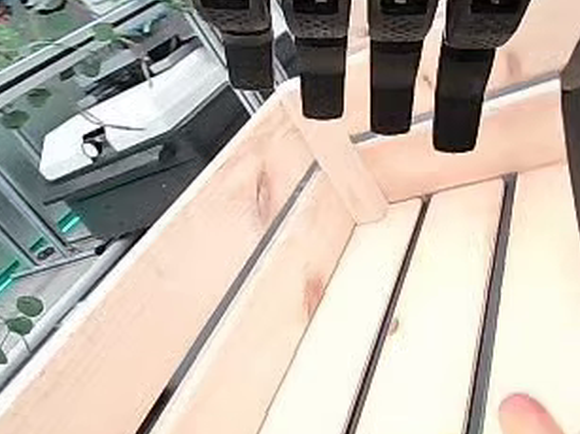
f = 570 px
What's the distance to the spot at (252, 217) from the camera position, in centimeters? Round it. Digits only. 38
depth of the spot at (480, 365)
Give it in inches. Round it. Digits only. 12
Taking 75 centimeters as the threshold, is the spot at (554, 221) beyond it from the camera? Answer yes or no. No.
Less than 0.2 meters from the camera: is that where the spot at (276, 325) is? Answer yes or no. No.
